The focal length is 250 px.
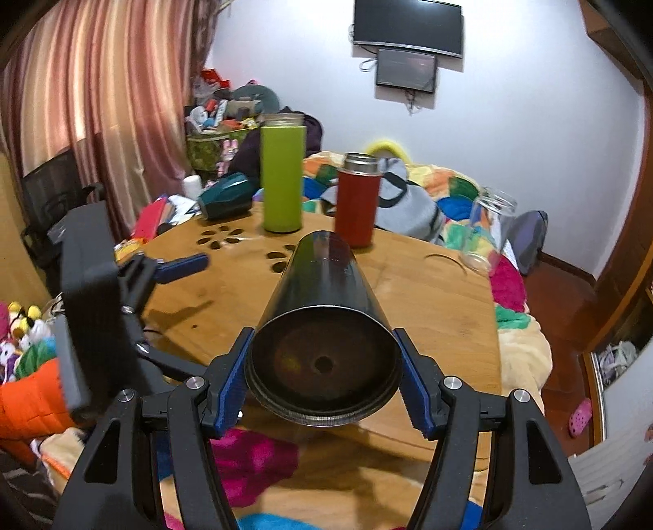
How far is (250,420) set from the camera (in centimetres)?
20.5

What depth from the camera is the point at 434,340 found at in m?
0.222

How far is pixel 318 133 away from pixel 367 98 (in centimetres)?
74.9

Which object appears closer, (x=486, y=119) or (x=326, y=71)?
(x=486, y=119)

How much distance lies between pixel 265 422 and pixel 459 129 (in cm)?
182.1

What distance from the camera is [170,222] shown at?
2.600ft

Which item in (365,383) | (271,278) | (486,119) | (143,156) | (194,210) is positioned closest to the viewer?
(365,383)

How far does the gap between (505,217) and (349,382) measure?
12.63 inches

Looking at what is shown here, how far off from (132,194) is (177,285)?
67.27 inches

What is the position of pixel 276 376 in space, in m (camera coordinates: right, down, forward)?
(-0.018, 0.043, 0.096)

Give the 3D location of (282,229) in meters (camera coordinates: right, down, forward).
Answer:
(-0.058, -0.062, 0.374)

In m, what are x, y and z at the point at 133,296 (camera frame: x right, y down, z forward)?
(-0.144, 0.020, 0.154)

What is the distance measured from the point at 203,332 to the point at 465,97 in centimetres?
183.3

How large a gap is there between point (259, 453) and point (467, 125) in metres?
1.864

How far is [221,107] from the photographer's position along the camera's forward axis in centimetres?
157.0

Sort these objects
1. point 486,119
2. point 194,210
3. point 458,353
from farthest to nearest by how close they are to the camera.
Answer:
point 486,119
point 194,210
point 458,353

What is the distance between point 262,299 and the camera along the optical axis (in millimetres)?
255

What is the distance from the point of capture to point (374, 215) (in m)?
0.331

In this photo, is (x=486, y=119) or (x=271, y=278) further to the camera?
(x=486, y=119)

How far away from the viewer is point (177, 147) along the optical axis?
1568 millimetres

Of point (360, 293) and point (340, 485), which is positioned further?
point (340, 485)

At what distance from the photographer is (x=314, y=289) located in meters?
0.103

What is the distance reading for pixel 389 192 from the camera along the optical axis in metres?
0.597
